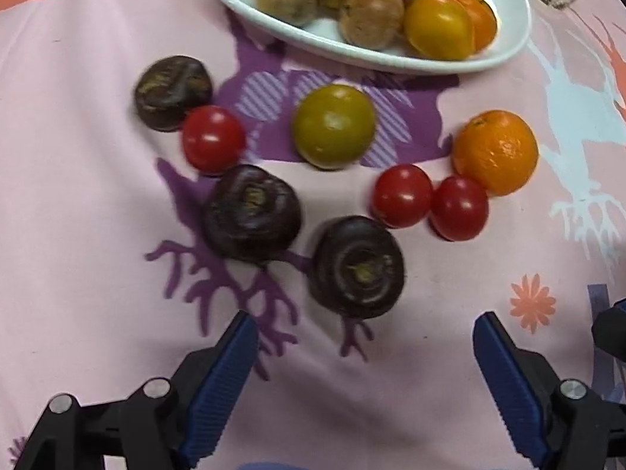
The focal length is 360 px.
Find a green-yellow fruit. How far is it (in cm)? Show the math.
Position in the image: (334, 124)
Endpoints: (334, 84), (334, 169)
Size in pixels = 169 - 84 = 85 px
True size ≈ 3.9 cm
Depth = focal length · true size / size in pixels = 360 · 3.9 / 85 = 16.5 cm
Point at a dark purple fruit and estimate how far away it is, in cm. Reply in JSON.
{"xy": [252, 220], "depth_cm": 14.1}
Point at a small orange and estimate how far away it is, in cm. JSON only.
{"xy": [495, 150], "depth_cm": 16.8}
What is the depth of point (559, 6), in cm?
28.2
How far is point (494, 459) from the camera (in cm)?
15.7
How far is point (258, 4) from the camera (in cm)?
17.0
